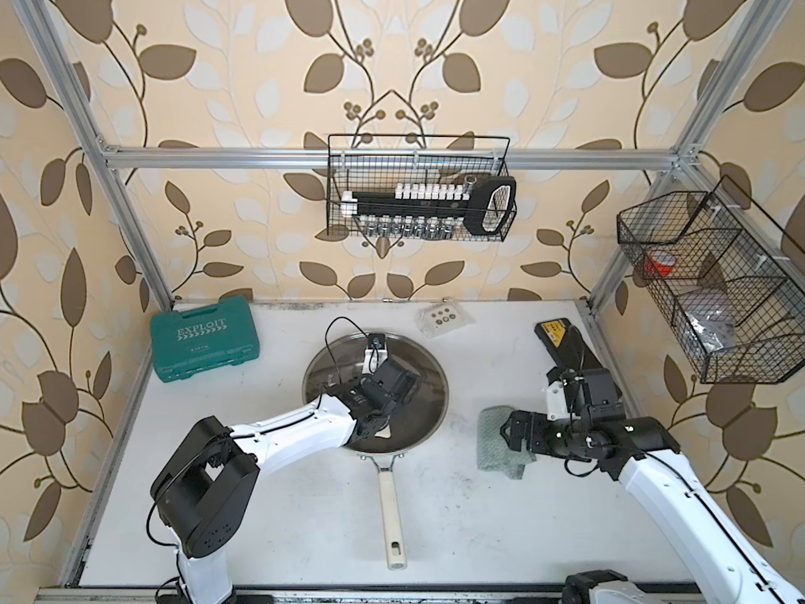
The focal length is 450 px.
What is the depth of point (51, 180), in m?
0.816
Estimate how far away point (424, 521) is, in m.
0.868
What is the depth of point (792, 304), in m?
0.669
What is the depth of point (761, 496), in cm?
76.9
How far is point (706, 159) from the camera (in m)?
0.889
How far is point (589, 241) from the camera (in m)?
1.107
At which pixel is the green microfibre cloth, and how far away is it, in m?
(494, 452), 0.928 m
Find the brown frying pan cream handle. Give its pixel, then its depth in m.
(397, 560), 0.702 m
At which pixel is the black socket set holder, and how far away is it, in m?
(485, 205), 0.850 m
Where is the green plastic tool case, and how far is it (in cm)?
(192, 339), 108.5 cm
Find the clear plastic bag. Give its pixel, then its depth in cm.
(714, 326), 73.9 cm
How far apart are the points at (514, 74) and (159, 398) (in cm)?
99.7
